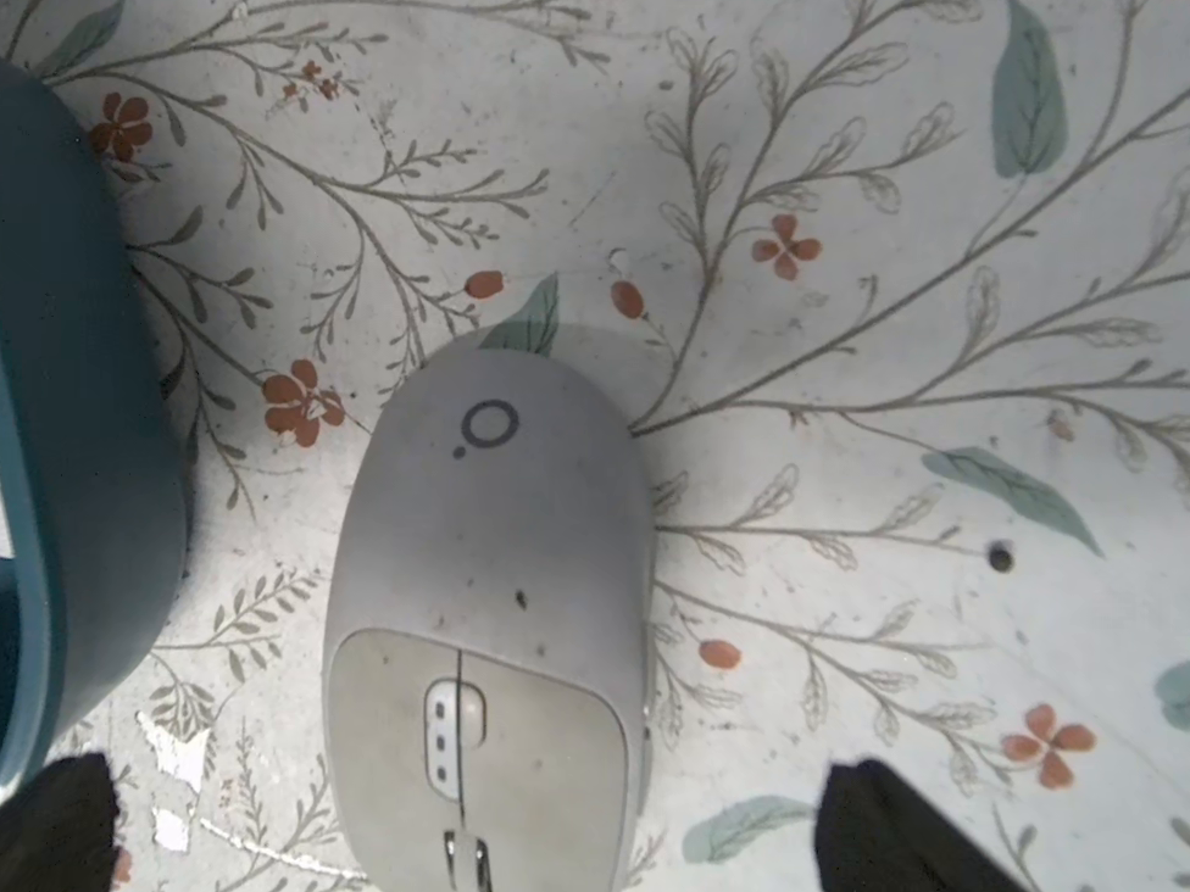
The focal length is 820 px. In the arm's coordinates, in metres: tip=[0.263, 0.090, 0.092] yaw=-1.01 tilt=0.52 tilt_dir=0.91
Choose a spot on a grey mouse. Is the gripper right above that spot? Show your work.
Grey mouse: pixel (485, 630)
Where the gripper would land: (533, 661)
Error right in the image ≈ -0.008 m
Error up in the image ≈ 0.005 m
Image right, in the arm's axes = (cos(yaw), sin(yaw)) = (cos(-1.01), sin(-1.01)) = (0.532, -0.847)
Image up, in the arm's axes = (-sin(yaw), cos(yaw)) = (0.847, 0.532)
Move = error right × image right + error up × image up = -0.008 × (0.532, -0.847) + 0.005 × (0.847, 0.532) = (0.000, 0.009) m
Target = tip + move = (0.263, 0.090) + (0.000, 0.009) = (0.263, 0.099) m
Length of the move = √(0.000² + 0.009²) = 0.009 m
Lined up (within 0.02 m)? 0.009 < 0.02, so yes
